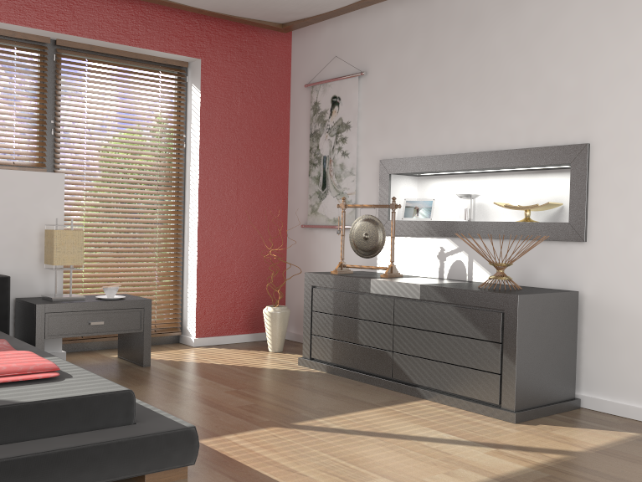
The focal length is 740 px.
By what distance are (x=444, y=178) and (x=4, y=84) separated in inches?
114

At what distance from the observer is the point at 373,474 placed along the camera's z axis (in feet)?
8.90

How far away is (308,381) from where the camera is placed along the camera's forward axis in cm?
433

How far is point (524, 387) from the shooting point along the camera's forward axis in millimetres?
3523

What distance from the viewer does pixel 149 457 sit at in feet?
8.25

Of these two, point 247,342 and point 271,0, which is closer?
point 271,0

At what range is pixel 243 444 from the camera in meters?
3.05

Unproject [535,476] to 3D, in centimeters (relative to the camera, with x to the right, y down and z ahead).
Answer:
(79, 87, 271)

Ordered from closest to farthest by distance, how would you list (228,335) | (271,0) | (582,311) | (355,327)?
(582,311), (355,327), (271,0), (228,335)

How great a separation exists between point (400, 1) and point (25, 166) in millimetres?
2696

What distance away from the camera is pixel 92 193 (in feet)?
17.0

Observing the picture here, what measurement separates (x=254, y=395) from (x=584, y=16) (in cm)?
264

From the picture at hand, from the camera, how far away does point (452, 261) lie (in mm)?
4552

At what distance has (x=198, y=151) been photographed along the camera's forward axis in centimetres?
545

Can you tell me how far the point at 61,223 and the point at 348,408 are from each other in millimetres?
2287

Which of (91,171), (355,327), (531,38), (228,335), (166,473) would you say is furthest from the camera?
(228,335)

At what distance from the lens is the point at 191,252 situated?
5538 mm

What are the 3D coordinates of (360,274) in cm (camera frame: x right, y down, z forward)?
(25, 21, 477)

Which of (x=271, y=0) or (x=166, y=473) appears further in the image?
(x=271, y=0)

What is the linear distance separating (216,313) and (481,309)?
2.49 metres

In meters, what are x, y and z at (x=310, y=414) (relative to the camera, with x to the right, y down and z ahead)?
(-0.05, 0.83, 3.56)

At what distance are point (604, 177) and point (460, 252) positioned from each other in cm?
104

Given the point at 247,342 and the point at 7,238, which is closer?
the point at 7,238
